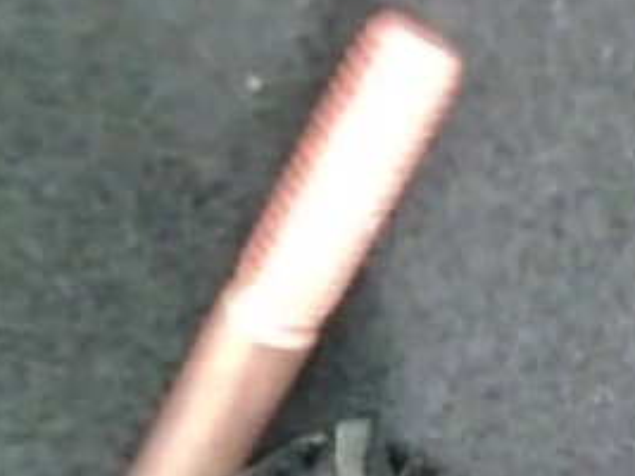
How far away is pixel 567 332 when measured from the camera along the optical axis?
12.4cm

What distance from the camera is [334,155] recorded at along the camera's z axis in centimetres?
10.9

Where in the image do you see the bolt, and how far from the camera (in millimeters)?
[291,279], 115 millimeters

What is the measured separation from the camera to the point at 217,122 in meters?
0.115

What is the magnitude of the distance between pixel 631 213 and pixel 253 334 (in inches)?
1.71

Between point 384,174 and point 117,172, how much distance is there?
29 millimetres

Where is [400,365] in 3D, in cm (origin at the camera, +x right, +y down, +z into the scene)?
(1.0, 1.5, 12.9)

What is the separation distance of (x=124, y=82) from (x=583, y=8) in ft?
0.153

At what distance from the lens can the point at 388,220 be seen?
0.120 m

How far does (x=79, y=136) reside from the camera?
0.383 ft

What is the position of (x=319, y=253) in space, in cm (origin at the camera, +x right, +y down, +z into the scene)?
(0.0, 0.2, 11.3)

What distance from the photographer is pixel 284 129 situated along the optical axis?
114 mm

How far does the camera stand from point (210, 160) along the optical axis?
0.383ft

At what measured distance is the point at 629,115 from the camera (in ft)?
0.366
